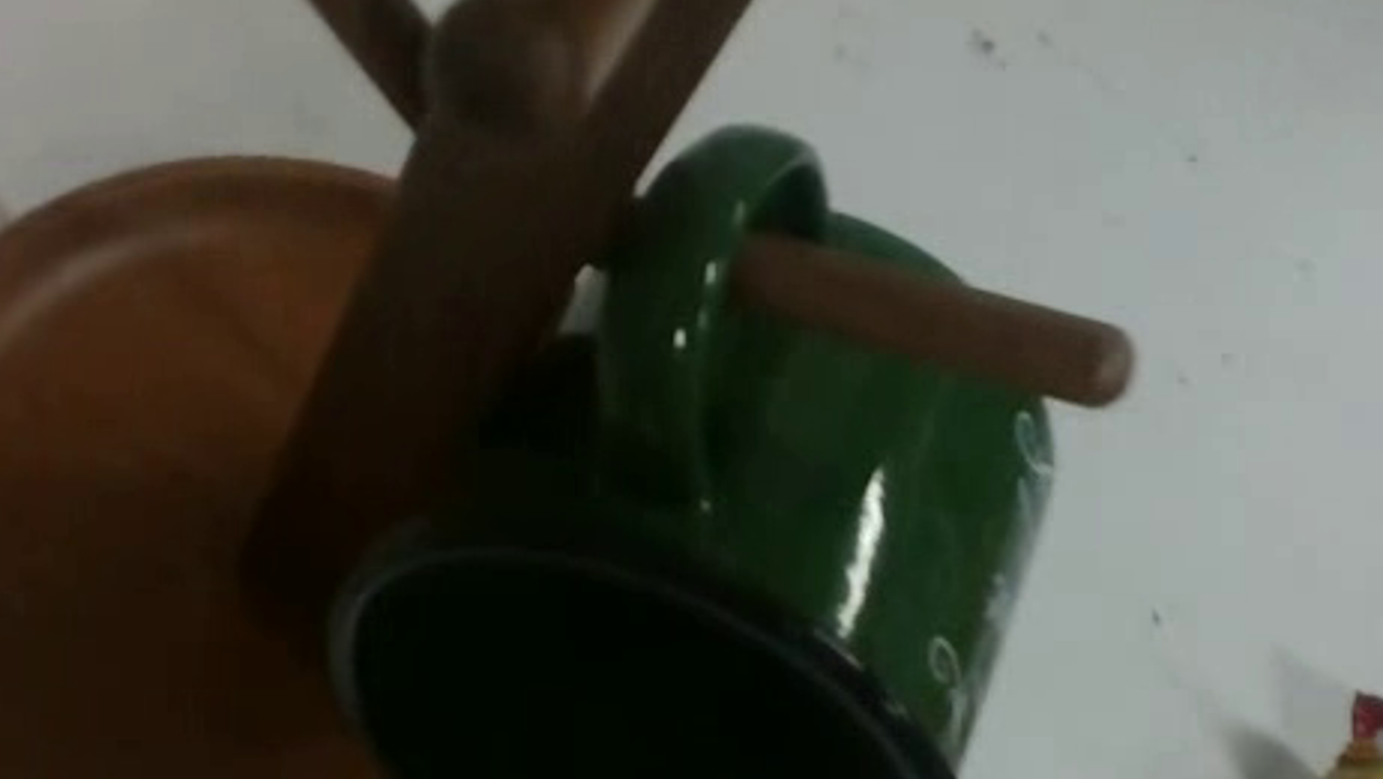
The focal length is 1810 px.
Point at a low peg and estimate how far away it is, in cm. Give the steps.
Location: (962, 328)
Edge pixels: (738, 265), (1131, 373)
Apparent span = √((1131 − 738)² + (373 − 265)²) = 408 px
Actual span ≈ 4.6 cm
Distance from the camera = focal length × actual span ÷ apparent span = 1810 × 4.6 ÷ 408 = 20.4 cm
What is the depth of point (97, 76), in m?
0.35
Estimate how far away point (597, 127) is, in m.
0.19
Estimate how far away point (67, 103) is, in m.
0.34
